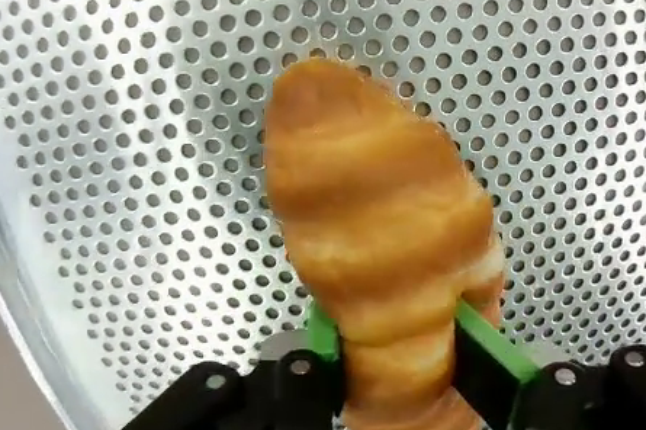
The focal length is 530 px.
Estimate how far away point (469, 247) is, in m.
0.124
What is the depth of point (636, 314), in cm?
20.0
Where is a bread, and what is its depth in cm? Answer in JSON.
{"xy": [383, 215], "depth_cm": 11.4}
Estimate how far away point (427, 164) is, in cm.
11.8
